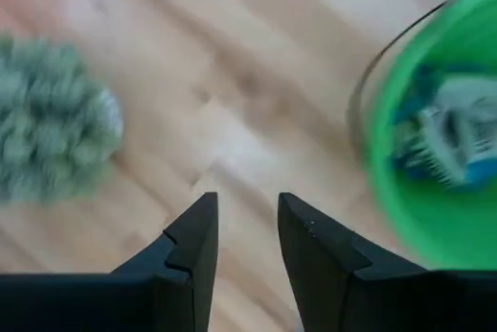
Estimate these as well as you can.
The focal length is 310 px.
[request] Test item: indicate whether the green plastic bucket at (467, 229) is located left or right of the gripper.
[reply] Right.
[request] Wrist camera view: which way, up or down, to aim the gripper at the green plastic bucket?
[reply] Down.
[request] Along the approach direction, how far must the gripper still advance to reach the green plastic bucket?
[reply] 82 millimeters.
